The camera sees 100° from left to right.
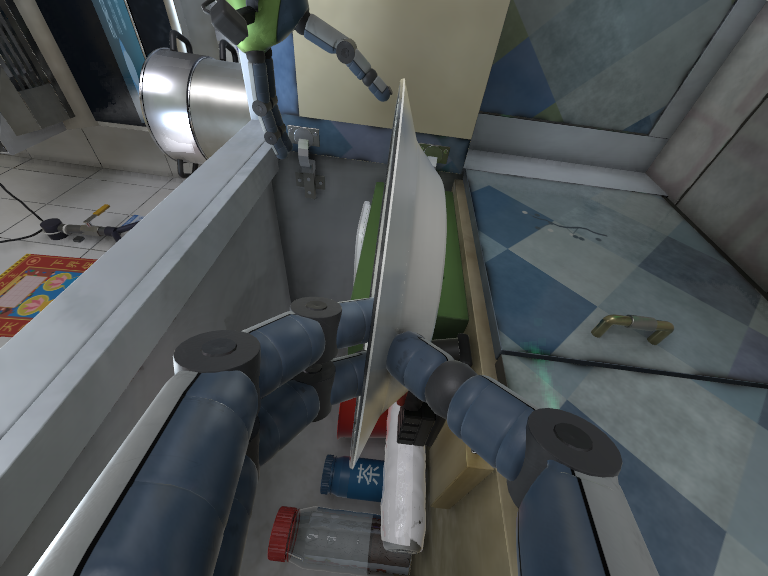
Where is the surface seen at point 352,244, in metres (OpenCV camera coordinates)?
(-0.069, -0.096, 0.714)

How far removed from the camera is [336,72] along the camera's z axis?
46.7cm

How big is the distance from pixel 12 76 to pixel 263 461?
1561 mm

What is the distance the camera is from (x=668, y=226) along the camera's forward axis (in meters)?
0.50

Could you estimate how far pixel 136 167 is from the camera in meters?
1.48

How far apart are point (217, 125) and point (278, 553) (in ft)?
3.06

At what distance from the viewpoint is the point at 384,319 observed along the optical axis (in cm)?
10.2

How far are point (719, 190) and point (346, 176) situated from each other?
1.931 feet

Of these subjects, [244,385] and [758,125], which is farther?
[758,125]

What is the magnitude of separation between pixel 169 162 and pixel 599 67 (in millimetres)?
1611

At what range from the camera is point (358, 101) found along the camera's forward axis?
49.2cm

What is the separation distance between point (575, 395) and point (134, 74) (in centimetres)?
149.3

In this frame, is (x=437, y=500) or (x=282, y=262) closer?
(x=437, y=500)

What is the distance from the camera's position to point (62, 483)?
0.26 meters

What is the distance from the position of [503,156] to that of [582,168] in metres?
0.15

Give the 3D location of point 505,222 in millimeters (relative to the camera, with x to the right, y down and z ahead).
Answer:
(172, -93, 459)

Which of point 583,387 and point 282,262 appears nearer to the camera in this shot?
point 583,387

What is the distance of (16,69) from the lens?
1020 mm

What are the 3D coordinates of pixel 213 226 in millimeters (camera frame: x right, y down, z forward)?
(-212, -77, 403)

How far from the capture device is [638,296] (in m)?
0.38

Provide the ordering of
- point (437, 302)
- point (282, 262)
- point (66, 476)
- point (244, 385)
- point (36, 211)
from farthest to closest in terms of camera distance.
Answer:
point (36, 211), point (282, 262), point (66, 476), point (437, 302), point (244, 385)

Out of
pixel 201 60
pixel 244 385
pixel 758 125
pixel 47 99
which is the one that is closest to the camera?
pixel 244 385

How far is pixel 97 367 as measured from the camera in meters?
0.26
